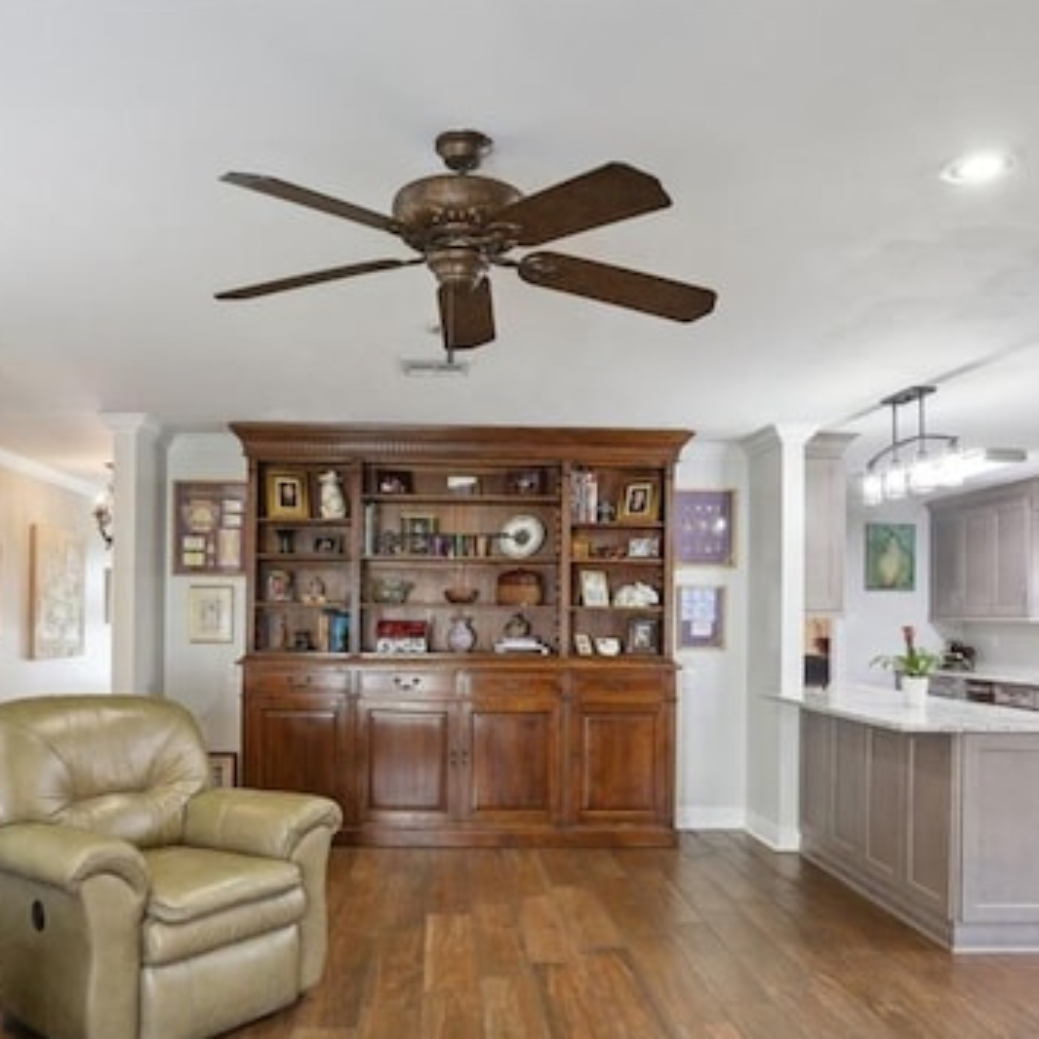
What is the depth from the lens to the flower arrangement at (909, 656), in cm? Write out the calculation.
Edges: (899, 630), (945, 666)
Physical size parallel to the image plane ≈ 26.4 cm
Apparent size = √((945 − 899)² + (666 − 630)²) = 58 px
Focal length ≈ 940 px
Distance = focal length × physical size ÷ apparent size = 940 × 26.4 ÷ 58 = 427.9 cm
